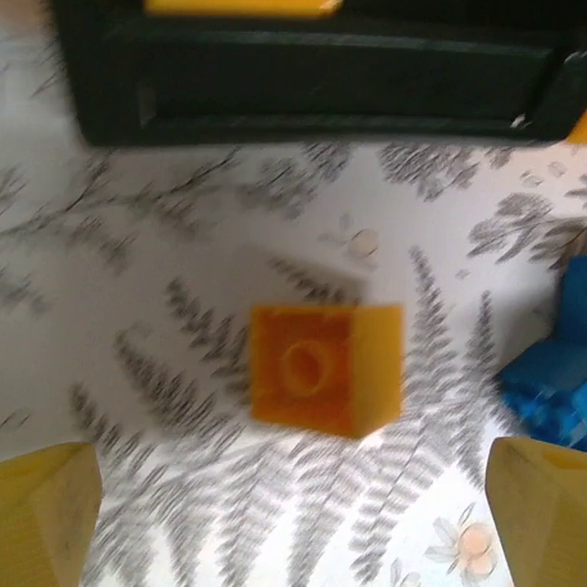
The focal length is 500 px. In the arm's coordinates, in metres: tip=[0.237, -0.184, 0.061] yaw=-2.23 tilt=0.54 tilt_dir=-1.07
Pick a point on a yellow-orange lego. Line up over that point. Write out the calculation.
Yellow-orange lego: pixel (324, 368)
Going straight down, the gripper lands at: (258, 416)
Gap right in the image ≈ 0.015 m
Gap up in the image ≈ 0.014 m
Image right, in the arm's axes = (cos(yaw), sin(yaw)) = (cos(-2.23), sin(-2.23)) = (-0.612, -0.790)
Image up, in the arm's axes = (-sin(yaw), cos(yaw)) = (0.790, -0.612)
Move = gap right × image right + gap up × image up = 0.015 × (-0.612, -0.790) + 0.014 × (0.790, -0.612) = (0.002, -0.020) m
Target = tip + move = (0.237, -0.184) + (0.002, -0.020) = (0.239, -0.204) m
Distance to move = √(0.002² + (-0.020)²) = 0.02010 m
Lined up before moving (within 0.02 m)? 0.02010 ≥ 0.02, so no
